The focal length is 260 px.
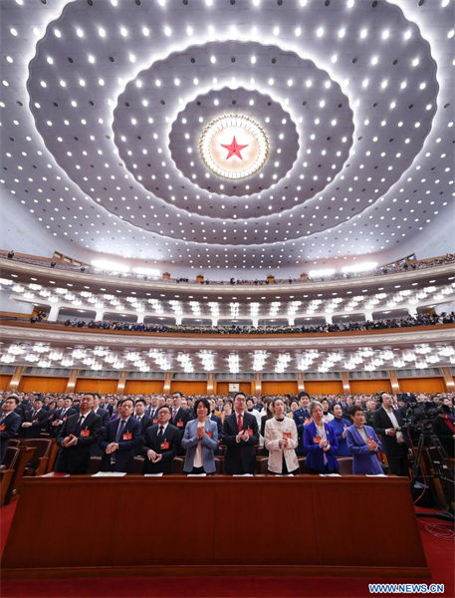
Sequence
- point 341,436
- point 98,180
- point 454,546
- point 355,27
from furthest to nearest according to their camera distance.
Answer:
point 98,180 → point 355,27 → point 341,436 → point 454,546

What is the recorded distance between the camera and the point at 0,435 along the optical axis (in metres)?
3.92

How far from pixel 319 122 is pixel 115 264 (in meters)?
20.1

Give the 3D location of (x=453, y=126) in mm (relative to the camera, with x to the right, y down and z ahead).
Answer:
(11362, -8684, 12969)

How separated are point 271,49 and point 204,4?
305 centimetres

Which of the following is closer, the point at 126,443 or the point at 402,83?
the point at 126,443

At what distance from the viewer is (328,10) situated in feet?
32.1

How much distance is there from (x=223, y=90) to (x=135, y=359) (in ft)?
54.6

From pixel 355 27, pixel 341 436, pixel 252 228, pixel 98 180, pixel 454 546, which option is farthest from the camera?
pixel 252 228

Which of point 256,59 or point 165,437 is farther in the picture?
point 256,59

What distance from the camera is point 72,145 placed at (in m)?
14.3

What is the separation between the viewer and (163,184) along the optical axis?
56.2ft

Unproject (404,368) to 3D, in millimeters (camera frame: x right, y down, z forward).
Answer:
(11904, 4648, 17328)

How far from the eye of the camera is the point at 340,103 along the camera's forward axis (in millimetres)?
12477

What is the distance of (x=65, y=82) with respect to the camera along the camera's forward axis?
460 inches

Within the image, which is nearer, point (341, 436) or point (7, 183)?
point (341, 436)

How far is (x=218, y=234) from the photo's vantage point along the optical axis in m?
21.8

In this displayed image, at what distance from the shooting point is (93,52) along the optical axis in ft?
35.7

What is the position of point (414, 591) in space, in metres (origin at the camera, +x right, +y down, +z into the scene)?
(1.47, 2.29, 2.03)

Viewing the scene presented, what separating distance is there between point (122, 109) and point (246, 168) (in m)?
7.52

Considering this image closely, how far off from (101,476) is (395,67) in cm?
1696

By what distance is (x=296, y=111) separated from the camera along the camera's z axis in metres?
13.2

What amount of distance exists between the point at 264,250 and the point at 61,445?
73.7ft
